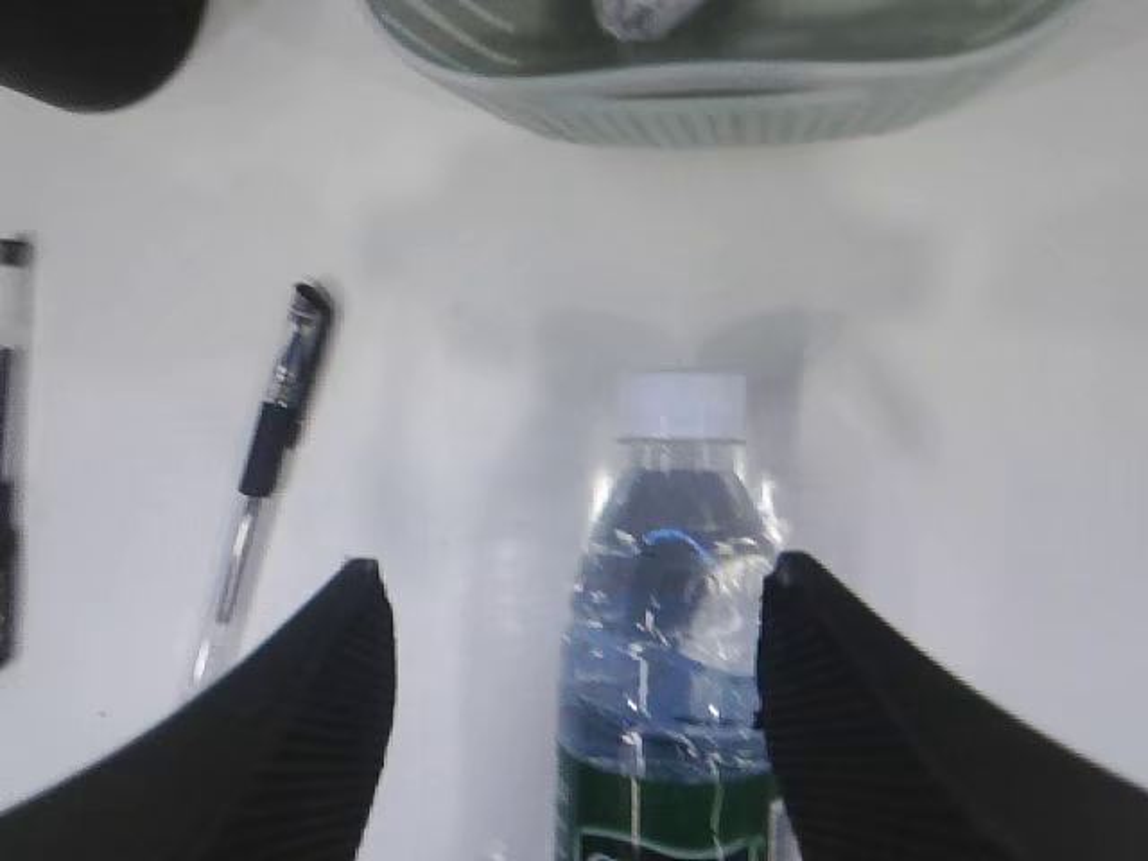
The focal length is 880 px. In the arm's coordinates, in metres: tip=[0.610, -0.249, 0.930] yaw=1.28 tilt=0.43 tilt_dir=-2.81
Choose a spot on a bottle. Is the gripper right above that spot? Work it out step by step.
Bottle: pixel (675, 592)
Spot straight below the gripper: (664, 471)
Error right in the picture ≈ 0.003 m
Error up in the picture ≈ -0.027 m
Picture right, in the arm's axes = (cos(yaw), sin(yaw)) = (cos(1.28), sin(1.28)) = (0.287, 0.958)
Picture up, in the arm's axes = (-sin(yaw), cos(yaw)) = (-0.958, 0.287)
Move = error right · picture right + error up · picture up = 0.003 · (0.287, 0.958) + (-0.027) · (-0.958, 0.287) = (0.027, -0.005) m
Goal = tip + move = (0.610, -0.249) + (0.027, -0.005) = (0.637, -0.254) m
Length of the move = √(0.027² + (-0.005)²) = 0.027 m
Lined up (within 0.02 m)? 0.027 ≥ 0.02, so no
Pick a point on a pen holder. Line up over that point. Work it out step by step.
Pen holder: pixel (92, 45)
Spot straight below the gripper: (664, 471)
Error right in the picture ≈ -0.175 m
Error up in the picture ≈ 0.119 m
Picture right, in the arm's axes = (cos(yaw), sin(yaw)) = (cos(1.28), sin(1.28)) = (0.287, 0.958)
Picture up, in the arm's axes = (-sin(yaw), cos(yaw)) = (-0.958, 0.287)
Move = error right · picture right + error up · picture up = -0.175 · (0.287, 0.958) + 0.119 · (-0.958, 0.287) = (-0.164, -0.133) m
Goal = tip + move = (0.610, -0.249) + (-0.164, -0.133) = (0.446, -0.382) m
Length of the move = √((-0.164)² + (-0.133)²) = 0.211 m
Lined up already (within 0.02 m)? 0.211 ≥ 0.02, so no
